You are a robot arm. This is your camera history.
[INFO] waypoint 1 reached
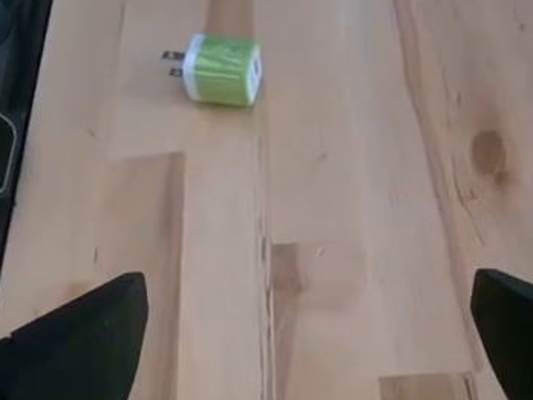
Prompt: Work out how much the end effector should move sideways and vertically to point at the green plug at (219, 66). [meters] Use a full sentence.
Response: To face the green plug at (219, 66) head-on, the hand should translate 0.038 metres to the left and 0.032 metres up.

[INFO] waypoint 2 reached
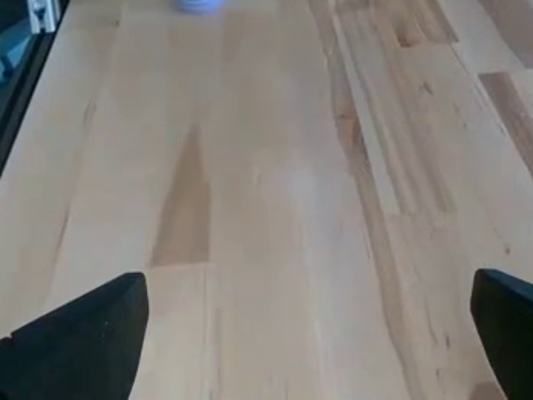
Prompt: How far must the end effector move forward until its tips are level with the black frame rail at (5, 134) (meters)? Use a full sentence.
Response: The along-axis distance from the fingertips to the black frame rail at (5, 134) works out to 0.233 metres.

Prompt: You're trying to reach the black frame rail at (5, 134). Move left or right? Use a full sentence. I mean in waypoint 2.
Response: In the photo, the black frame rail at (5, 134) is found to the left of the gripper.

